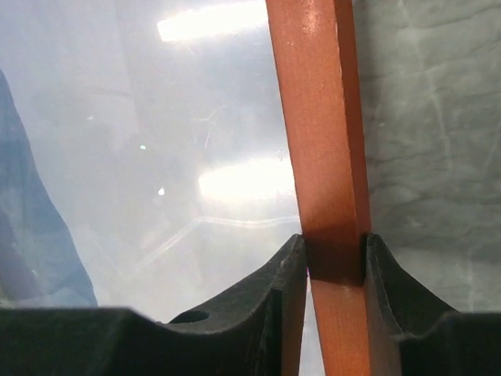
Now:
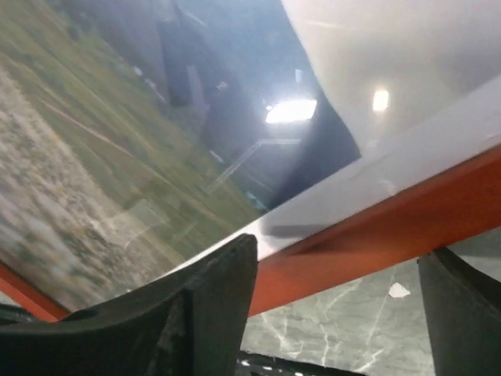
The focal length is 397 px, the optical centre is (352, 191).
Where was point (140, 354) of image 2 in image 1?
on the gripper
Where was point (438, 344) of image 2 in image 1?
on the gripper
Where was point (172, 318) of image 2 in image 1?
on the gripper
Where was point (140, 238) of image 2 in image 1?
hidden
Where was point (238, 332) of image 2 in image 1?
on the gripper
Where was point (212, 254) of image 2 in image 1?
on the gripper
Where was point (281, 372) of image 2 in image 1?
out of view
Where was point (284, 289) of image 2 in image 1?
out of view
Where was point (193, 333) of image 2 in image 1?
on the gripper
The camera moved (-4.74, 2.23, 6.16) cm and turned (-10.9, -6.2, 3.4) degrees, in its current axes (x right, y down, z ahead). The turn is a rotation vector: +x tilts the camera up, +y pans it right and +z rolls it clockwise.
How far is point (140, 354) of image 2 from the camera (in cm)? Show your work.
In image 1: it moves with the camera, so can't triangulate
Estimated depth ~ 6.8 cm
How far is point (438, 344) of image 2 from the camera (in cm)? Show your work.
In image 1: it moves with the camera, so can't triangulate
Estimated depth ~ 11.5 cm
